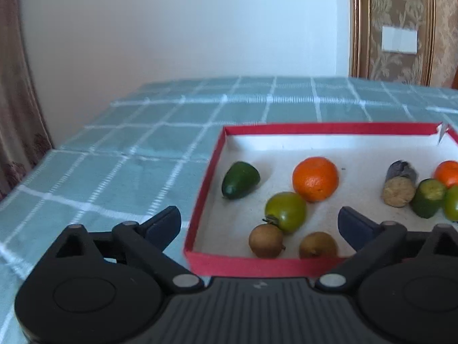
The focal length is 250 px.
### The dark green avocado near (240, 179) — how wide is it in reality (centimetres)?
Approximately 4.0 centimetres

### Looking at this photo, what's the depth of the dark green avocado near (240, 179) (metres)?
Approximately 0.229 metres

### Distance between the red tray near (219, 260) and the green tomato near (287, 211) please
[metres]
Approximately 0.067 metres

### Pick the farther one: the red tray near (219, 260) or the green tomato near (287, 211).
The green tomato

